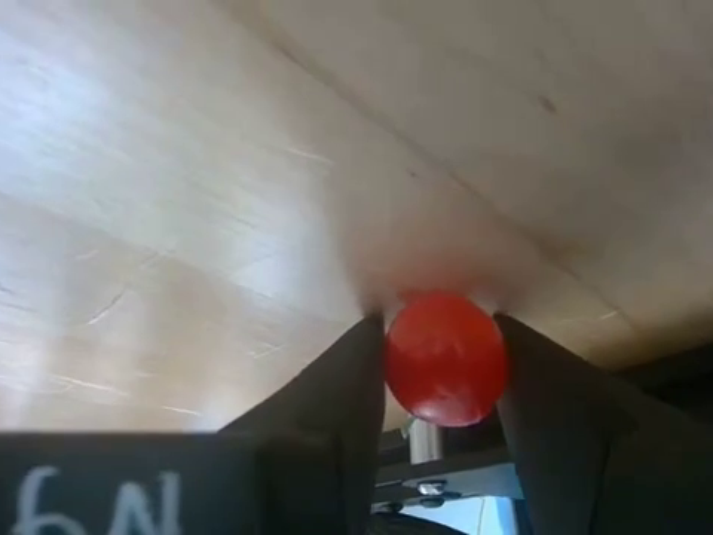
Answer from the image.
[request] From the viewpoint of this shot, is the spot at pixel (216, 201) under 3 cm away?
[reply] No
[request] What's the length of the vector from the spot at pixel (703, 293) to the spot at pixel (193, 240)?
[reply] 9.6 cm
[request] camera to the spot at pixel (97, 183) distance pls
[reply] 6.5 cm
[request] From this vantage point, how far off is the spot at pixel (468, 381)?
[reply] 8.7 cm
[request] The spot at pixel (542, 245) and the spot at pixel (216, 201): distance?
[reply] 5.2 cm
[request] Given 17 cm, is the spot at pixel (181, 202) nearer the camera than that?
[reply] Yes
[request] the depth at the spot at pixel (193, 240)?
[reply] 7.6 cm
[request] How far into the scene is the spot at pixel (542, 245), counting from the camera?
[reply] 7.8 cm
